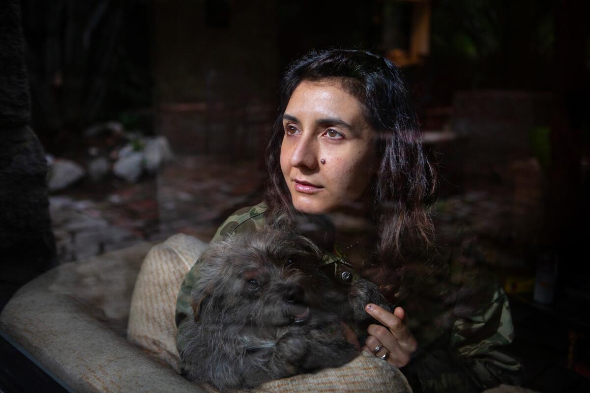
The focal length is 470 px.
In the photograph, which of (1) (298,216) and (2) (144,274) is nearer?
(1) (298,216)

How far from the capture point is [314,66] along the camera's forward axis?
1.17 m

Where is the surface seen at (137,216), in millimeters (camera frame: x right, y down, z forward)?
(-1015, 132, 3064)

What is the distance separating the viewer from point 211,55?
2518 millimetres

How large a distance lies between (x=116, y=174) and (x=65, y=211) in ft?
2.83

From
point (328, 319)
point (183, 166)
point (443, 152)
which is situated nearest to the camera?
point (328, 319)

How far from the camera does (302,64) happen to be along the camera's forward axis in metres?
1.23

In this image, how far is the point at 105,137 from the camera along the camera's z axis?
3678 mm

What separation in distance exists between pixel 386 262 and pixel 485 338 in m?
0.47

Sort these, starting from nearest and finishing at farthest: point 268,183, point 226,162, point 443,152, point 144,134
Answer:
point 268,183 → point 443,152 → point 226,162 → point 144,134

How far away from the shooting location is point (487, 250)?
2865mm

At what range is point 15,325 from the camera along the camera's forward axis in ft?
5.36

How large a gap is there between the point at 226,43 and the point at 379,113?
166 centimetres

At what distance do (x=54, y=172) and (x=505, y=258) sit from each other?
292 centimetres

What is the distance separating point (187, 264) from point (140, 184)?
7.42ft

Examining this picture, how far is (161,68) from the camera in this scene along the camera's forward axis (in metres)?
3.39

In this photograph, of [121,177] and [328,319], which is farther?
[121,177]

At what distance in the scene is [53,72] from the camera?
317 centimetres

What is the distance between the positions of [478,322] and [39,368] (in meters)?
1.35

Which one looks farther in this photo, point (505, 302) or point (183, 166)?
point (183, 166)

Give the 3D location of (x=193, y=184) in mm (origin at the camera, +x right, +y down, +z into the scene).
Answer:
(-656, -78, 3080)

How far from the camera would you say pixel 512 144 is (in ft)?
11.7

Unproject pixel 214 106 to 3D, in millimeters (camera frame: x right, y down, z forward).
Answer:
(-430, -480, 2539)
